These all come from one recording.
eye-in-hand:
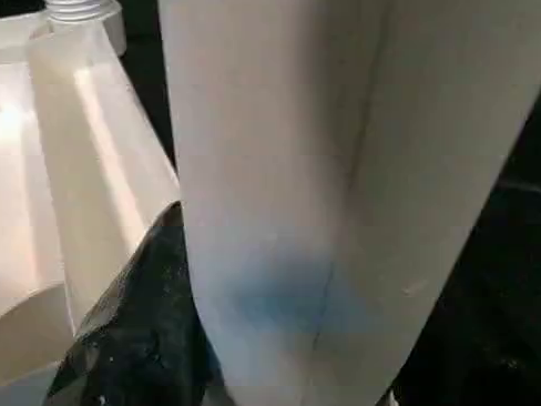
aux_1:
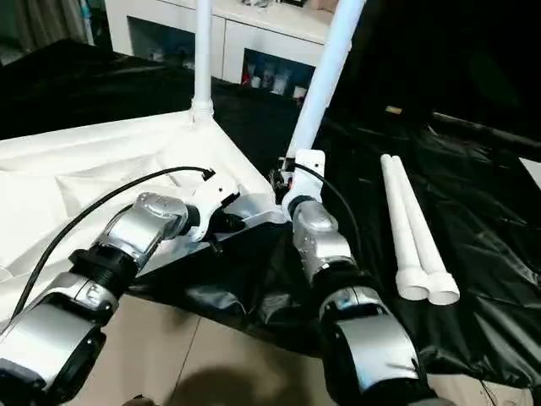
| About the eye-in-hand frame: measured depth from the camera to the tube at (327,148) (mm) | 47 |
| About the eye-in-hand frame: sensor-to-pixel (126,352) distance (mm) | 60 |
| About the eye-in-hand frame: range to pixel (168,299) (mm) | 69 |
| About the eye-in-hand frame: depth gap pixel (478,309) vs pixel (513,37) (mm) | 25 |
